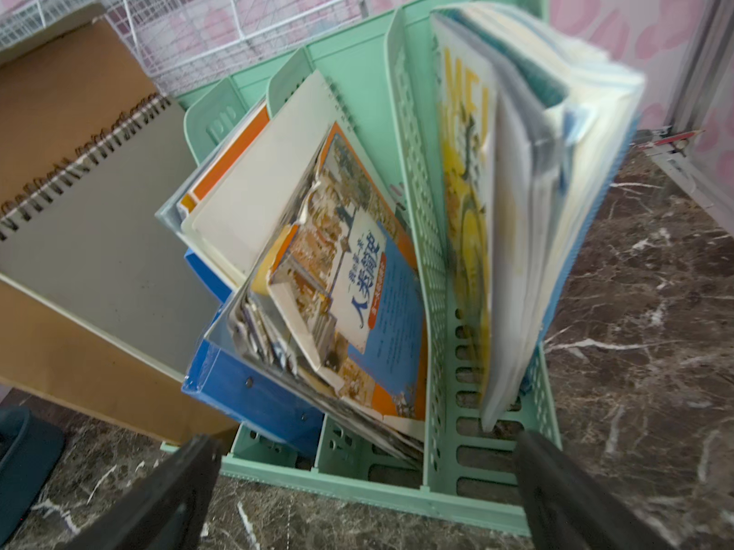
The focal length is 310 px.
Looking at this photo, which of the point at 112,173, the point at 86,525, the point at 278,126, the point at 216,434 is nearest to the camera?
the point at 278,126

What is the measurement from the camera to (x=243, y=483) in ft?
1.072

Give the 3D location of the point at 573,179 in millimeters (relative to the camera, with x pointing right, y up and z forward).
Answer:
(76, 33, 115)

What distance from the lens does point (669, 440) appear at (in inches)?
9.66

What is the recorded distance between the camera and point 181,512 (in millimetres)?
80

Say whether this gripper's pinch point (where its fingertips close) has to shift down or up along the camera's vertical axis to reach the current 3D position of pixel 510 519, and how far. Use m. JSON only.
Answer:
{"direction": "down", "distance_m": 0.092}

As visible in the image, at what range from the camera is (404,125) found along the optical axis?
8.48 inches

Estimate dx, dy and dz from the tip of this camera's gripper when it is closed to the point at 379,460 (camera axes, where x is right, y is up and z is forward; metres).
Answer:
(0.013, -0.115, 0.200)

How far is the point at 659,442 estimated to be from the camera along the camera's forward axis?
0.247 metres

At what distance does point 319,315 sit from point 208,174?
0.308 feet

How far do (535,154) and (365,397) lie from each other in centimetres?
16.1

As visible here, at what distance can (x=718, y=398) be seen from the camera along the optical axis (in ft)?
0.827

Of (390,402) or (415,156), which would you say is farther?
(415,156)

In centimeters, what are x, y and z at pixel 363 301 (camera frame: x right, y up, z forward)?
(-0.2, -1.8, 22.1)

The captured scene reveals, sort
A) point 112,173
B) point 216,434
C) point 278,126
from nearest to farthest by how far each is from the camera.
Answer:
point 278,126, point 112,173, point 216,434

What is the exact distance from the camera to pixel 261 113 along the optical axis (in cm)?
20.6

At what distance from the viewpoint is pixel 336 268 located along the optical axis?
0.665 feet

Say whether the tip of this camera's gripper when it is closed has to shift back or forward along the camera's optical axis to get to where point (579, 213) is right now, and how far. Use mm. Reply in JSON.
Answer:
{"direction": "forward", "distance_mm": 34}

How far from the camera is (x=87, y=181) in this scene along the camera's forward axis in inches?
8.91

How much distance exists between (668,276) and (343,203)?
34.8 centimetres

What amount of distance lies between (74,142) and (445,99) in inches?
10.80

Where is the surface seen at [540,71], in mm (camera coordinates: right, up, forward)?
(68, 74, 122)

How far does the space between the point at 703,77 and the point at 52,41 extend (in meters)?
0.701

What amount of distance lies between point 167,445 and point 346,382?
0.688 feet

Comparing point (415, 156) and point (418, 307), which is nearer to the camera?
point (415, 156)

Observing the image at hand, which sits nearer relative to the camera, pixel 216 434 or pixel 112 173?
pixel 112 173

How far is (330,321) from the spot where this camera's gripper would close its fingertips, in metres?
0.098
